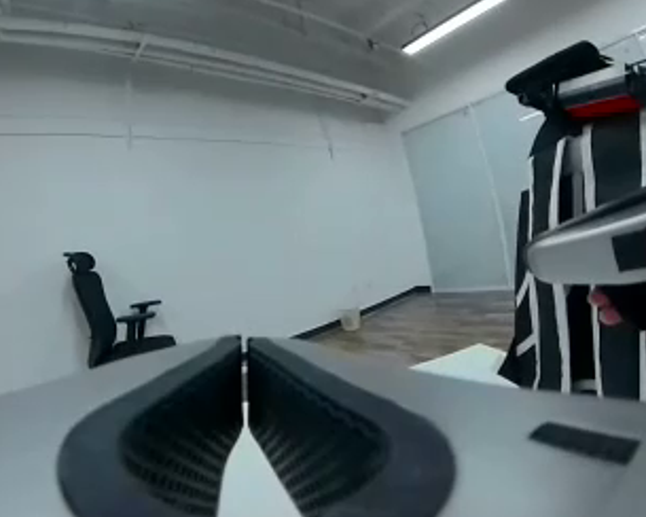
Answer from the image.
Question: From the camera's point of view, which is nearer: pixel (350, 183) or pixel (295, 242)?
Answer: Pixel (295, 242)

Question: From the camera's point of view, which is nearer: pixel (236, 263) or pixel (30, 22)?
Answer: Pixel (30, 22)

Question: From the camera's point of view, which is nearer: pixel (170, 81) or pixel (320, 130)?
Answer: Pixel (170, 81)

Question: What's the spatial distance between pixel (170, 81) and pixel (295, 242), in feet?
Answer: 7.2ft

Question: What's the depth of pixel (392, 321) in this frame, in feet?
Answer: 13.1ft

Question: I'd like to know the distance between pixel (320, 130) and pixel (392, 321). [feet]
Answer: 8.4ft

